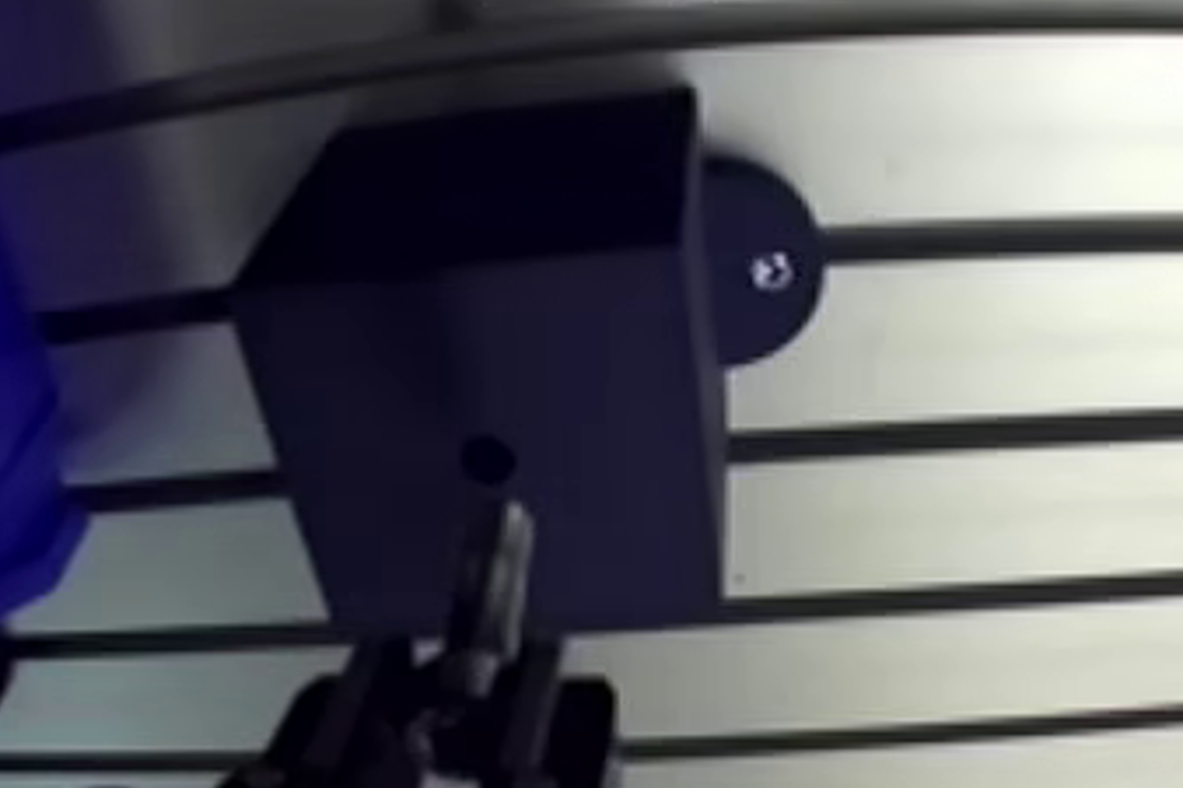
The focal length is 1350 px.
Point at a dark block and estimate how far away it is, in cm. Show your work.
Position in the image: (467, 299)
Edge pixels: (261, 398), (710, 354)
Span in the image = √((710 − 261)² + (398 − 354)²) = 451 px
True span ≈ 7.5 cm
Distance from the camera = focal length × true span / span in the image = 1350 × 7.5 / 451 = 22.5 cm
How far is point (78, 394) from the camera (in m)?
0.30
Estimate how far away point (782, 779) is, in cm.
37.9
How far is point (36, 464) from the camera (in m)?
0.28
